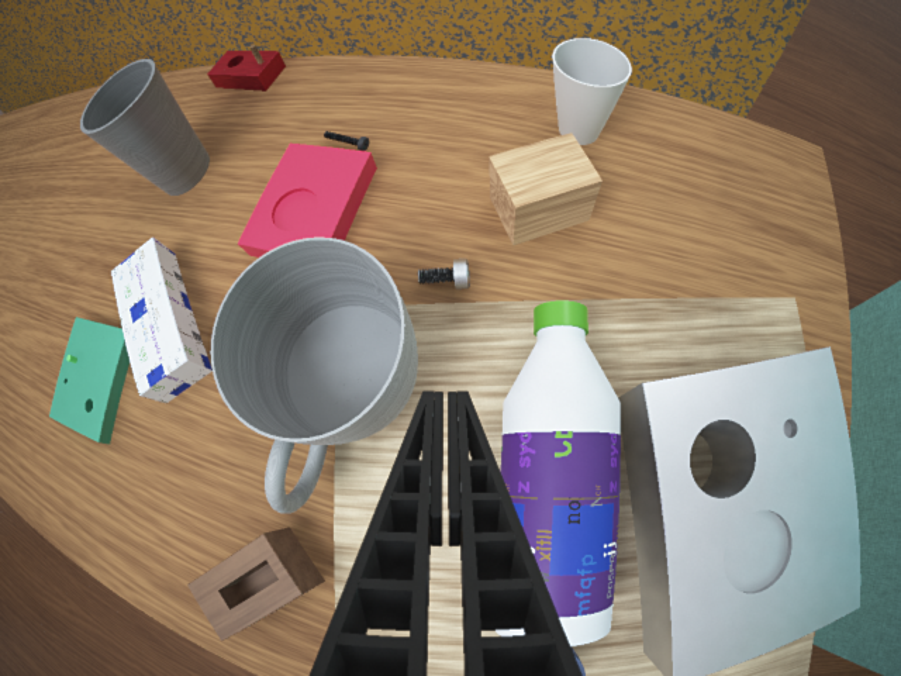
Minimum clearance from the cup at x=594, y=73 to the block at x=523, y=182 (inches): 1.0
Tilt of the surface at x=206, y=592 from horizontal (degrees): 0
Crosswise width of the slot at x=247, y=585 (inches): 0.5
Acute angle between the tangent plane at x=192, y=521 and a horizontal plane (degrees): 0
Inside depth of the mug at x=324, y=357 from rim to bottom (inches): 3.0
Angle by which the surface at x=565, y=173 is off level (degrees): 0
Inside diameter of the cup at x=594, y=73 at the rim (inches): 2.0
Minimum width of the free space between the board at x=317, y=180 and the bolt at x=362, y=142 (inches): 0.4
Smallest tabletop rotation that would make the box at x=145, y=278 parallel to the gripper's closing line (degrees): 59
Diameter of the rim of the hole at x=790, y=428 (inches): 0.4
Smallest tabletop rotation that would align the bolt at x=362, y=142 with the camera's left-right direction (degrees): 25
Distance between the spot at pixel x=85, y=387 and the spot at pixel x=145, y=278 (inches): 4.3
